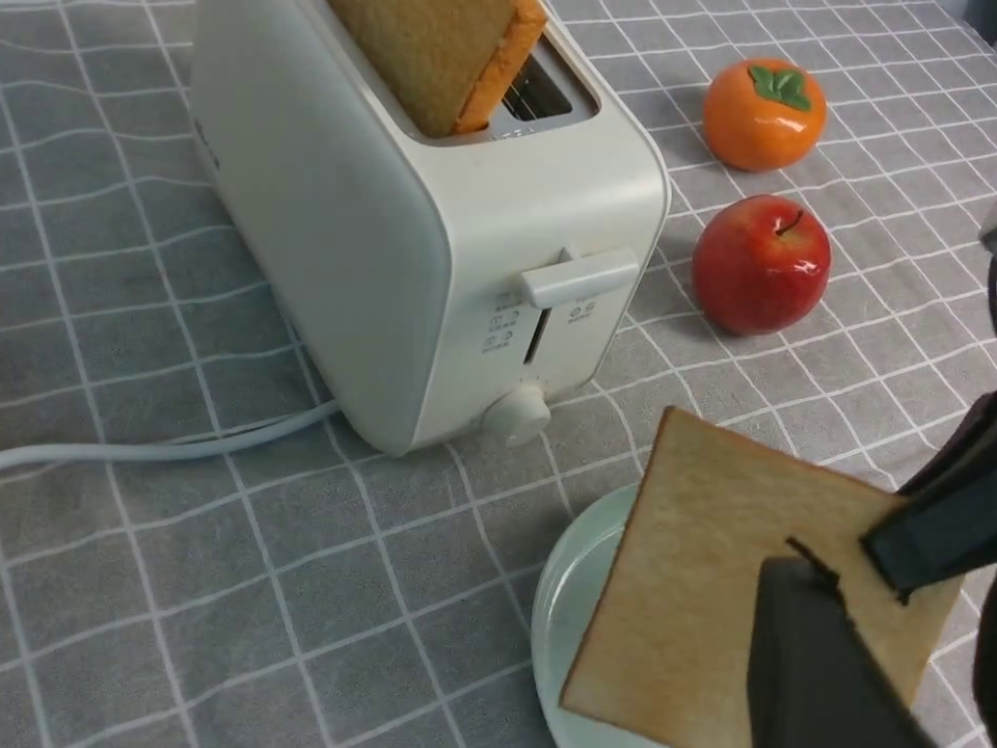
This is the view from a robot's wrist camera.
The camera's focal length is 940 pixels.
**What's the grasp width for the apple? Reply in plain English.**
8.2 cm, roughly.

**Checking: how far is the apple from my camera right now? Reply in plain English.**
The apple sits about 53.1 cm away.

